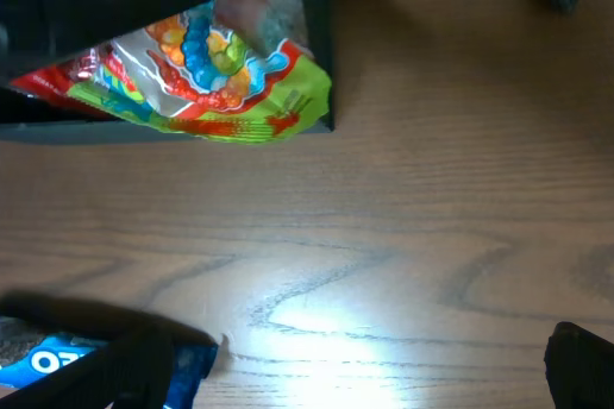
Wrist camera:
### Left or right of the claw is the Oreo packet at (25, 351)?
From what I can see, left.

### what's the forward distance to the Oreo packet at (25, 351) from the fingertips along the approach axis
Estimated 11.9 cm.

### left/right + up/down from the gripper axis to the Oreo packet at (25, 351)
The gripper should go 22.1 cm left and 11.8 cm down.

